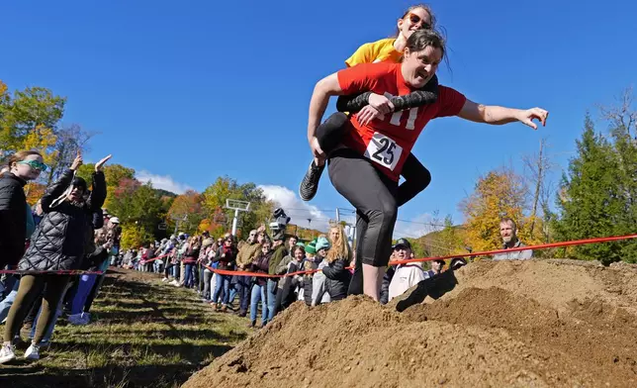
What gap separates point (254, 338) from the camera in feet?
7.82

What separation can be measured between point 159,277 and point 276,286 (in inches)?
715

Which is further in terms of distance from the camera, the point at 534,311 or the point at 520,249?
the point at 520,249

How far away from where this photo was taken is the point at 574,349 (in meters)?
1.74

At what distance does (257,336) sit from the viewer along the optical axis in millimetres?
2408

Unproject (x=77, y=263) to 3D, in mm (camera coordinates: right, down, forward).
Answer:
(-2745, 795, 5090)

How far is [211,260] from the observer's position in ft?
45.3

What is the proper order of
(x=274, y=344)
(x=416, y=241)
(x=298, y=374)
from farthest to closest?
(x=416, y=241) → (x=274, y=344) → (x=298, y=374)

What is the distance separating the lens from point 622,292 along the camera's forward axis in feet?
7.79

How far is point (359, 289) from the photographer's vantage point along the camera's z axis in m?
2.95

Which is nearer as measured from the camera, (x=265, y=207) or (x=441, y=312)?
(x=441, y=312)

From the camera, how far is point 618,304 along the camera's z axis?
2211 mm

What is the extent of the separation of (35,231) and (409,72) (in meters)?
4.67

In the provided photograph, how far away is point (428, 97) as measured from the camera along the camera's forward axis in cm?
266

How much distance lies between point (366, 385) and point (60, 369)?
12.6 feet

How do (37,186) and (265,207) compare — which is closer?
(37,186)

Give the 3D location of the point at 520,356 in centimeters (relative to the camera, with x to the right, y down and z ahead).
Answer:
(68, 55, 150)

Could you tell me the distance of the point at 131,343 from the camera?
5.77 m

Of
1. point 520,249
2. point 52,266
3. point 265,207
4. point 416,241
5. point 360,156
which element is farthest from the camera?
point 265,207

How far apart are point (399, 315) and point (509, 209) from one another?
36.5 metres

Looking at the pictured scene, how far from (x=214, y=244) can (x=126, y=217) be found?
64.4m

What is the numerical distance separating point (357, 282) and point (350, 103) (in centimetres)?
116

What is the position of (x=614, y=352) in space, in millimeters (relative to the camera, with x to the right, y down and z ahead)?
(1124, 602, 1694)
